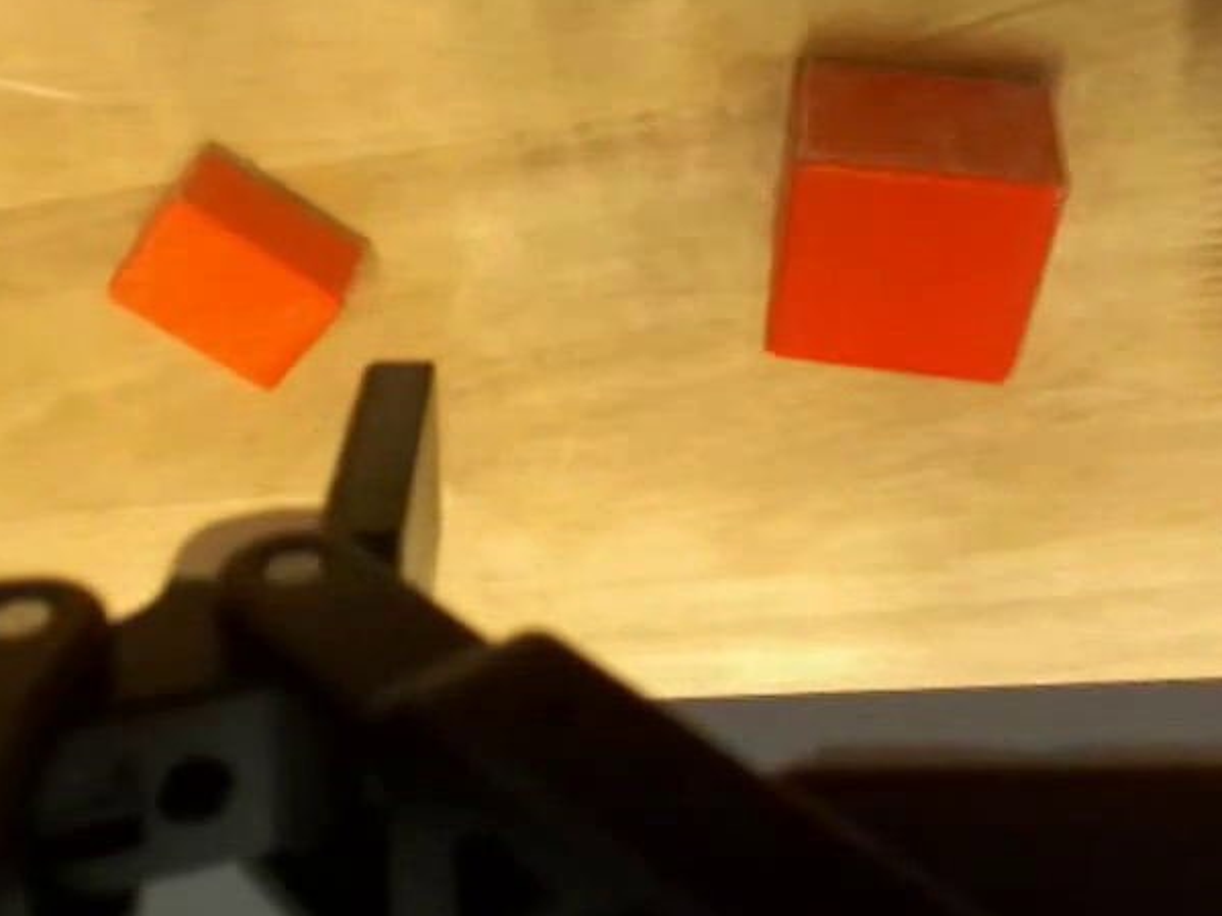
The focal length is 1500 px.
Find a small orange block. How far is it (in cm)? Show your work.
Location: (239, 268)
Edge pixels: (155, 217), (329, 324)
Span in the image = sqrt((329 - 155)**2 + (324 - 217)**2) = 204 px
True span ~ 3.3 cm
Distance from the camera = focal length * true span / span in the image = 1500 * 3.3 / 204 = 24.3 cm
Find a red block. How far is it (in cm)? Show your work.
Location: (929, 180)
Edge pixels: (904, 372), (936, 74)
Span in the image = sqrt((936 - 904)**2 + (372 - 74)**2) = 300 px
True span ~ 4.4 cm
Distance from the camera = focal length * true span / span in the image = 1500 * 4.4 / 300 = 22.0 cm
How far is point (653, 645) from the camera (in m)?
0.319
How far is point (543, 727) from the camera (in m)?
0.089
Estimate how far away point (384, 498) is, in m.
0.126
